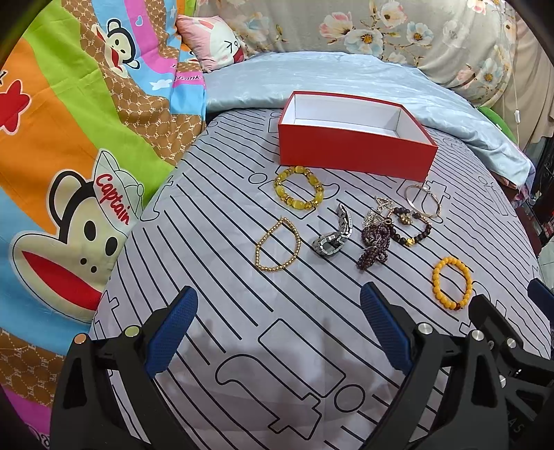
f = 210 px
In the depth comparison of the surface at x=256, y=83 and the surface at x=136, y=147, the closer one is the surface at x=136, y=147.
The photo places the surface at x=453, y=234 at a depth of 20.8 centimetres.
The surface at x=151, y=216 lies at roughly 25.1 centimetres from the camera.
